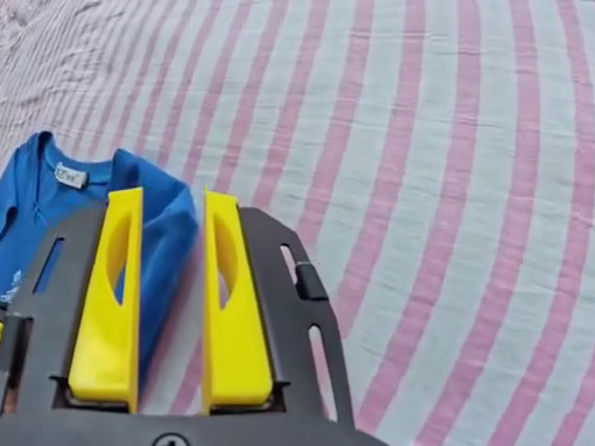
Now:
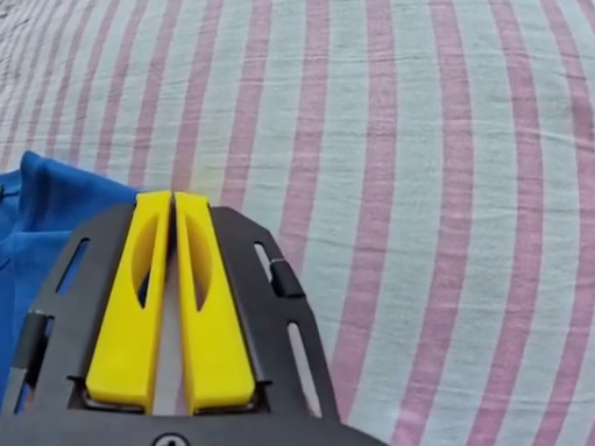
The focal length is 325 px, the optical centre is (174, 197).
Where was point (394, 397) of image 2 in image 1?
[412, 430]
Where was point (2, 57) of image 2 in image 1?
[95, 47]
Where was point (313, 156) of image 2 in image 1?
[388, 205]
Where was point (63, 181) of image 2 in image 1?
[150, 181]
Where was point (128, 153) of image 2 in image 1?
[216, 167]
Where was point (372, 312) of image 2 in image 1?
[410, 355]
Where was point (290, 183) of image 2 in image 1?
[363, 226]
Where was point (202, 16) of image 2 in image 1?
[299, 45]
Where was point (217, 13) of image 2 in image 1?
[314, 44]
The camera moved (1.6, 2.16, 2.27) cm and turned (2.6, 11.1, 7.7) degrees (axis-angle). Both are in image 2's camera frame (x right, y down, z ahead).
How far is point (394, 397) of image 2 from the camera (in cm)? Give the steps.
In image 1: (412, 430)
Lens distortion: too large to triangulate
Depth by eye ≈ 12.0 cm
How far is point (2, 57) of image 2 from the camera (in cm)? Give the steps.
In image 1: (95, 47)
Lens distortion: too large to triangulate
Depth by eye ≈ 44.8 cm
